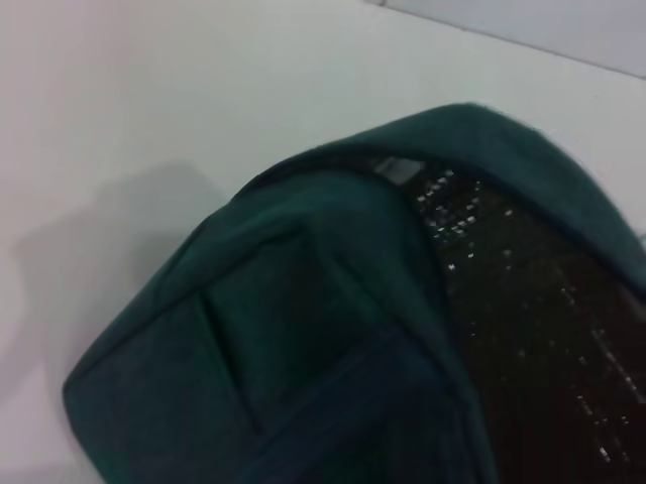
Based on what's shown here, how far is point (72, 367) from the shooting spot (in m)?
0.268

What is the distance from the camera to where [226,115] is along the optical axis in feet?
1.200

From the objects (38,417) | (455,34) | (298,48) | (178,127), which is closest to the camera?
(38,417)

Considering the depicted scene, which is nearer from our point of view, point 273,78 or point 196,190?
point 196,190

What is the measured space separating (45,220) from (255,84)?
0.162 m

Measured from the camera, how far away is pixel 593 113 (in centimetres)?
61.2

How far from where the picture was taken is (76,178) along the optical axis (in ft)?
0.984

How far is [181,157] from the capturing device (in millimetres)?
337

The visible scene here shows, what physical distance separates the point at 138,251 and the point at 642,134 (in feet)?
1.866

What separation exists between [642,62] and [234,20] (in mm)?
478

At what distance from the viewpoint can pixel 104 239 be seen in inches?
11.65

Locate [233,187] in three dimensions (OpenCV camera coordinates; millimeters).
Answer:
(-47, -33, 349)

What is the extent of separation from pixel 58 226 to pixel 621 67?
60.8cm

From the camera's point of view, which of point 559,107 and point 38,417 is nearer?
point 38,417

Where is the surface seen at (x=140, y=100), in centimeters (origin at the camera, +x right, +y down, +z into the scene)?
(-9.5, -7.9, 33.6)

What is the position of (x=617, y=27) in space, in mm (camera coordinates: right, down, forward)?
(283, -205, 583)

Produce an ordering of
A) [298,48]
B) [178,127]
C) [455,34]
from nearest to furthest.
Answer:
1. [178,127]
2. [298,48]
3. [455,34]

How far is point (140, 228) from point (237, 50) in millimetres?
145

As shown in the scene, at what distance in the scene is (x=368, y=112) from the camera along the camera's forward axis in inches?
17.16

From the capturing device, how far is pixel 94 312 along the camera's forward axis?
281mm

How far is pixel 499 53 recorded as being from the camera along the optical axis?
0.556 m

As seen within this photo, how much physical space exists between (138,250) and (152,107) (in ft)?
0.282

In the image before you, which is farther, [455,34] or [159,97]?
[455,34]
